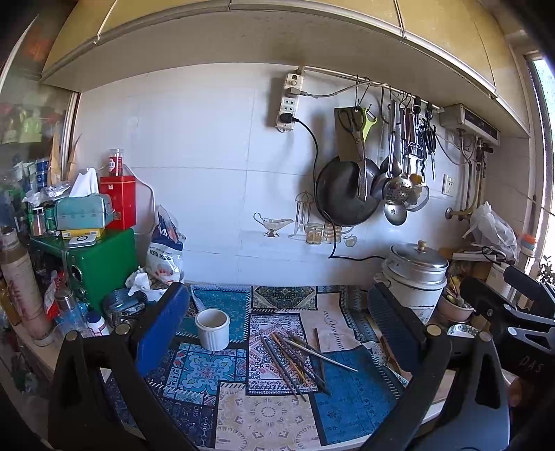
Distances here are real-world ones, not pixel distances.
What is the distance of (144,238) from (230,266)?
1.146ft

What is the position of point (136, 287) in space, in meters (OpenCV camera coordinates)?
(-0.436, 0.198, 0.528)

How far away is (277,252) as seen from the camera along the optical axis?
730 millimetres

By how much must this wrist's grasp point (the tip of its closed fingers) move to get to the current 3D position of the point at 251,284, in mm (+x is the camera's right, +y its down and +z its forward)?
(-97, 188, 626)

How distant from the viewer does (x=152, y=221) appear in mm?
684

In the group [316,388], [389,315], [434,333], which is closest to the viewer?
[434,333]

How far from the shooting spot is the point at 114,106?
56.4 centimetres

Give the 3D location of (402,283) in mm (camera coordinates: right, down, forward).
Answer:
(380, 183, 551)

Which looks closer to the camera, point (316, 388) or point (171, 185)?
point (316, 388)

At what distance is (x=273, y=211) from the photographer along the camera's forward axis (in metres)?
0.696

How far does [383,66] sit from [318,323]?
0.845 m

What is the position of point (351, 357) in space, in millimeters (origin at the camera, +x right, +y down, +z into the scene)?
(208, 380, 492)

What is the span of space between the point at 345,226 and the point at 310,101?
430 mm

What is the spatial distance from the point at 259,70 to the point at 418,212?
0.787 m

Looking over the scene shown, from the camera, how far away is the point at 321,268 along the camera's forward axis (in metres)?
0.752

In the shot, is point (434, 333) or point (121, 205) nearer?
point (434, 333)

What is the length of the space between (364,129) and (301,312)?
640 millimetres

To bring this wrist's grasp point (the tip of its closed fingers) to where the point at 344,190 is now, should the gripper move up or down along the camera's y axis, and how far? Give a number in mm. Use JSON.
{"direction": "up", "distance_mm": 132}

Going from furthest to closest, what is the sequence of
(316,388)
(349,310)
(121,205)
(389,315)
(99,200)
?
(349,310)
(121,205)
(99,200)
(316,388)
(389,315)

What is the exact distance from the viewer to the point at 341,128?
0.575 m

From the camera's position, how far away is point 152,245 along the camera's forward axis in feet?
1.979

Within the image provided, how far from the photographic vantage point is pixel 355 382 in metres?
0.399

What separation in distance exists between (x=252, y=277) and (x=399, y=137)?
0.695 metres

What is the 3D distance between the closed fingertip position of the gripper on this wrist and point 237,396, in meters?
0.426

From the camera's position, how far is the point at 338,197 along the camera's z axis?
0.615 m

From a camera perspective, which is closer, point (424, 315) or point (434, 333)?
point (434, 333)

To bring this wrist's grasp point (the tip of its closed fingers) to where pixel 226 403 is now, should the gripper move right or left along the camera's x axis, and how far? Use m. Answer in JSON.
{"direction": "left", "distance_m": 0.111}
